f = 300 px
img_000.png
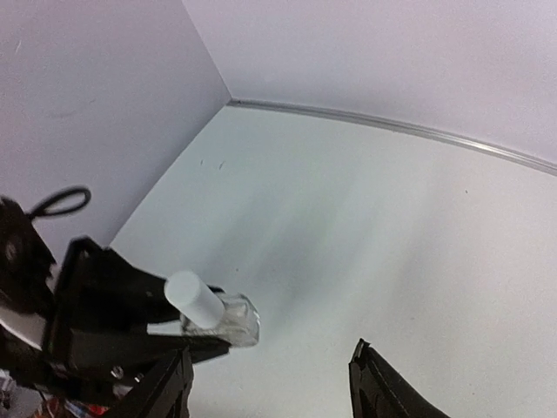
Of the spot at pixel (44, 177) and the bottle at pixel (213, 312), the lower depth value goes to the bottle at pixel (213, 312).
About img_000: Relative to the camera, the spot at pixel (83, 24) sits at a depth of 44 cm.
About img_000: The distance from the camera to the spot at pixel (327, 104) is 65 cm.
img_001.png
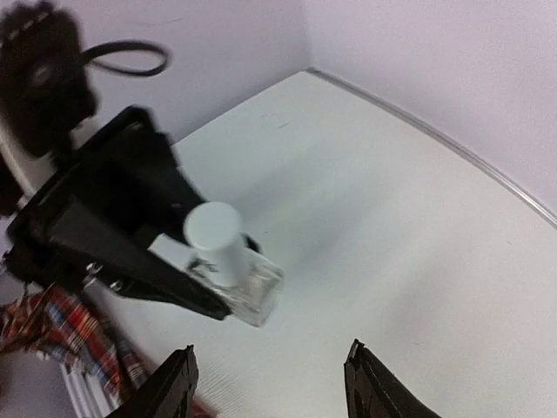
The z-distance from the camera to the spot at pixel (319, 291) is 40 cm.
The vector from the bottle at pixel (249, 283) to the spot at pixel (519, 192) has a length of 56 cm.
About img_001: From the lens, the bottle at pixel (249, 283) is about 12 cm away.
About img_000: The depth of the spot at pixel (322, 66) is 57 cm.
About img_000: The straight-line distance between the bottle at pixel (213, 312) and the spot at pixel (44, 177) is 58 cm.
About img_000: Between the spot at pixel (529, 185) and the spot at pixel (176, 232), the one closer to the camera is the spot at pixel (529, 185).
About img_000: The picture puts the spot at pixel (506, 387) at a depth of 25 cm.
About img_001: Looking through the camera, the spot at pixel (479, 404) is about 26 cm away.
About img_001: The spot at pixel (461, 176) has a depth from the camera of 46 cm.
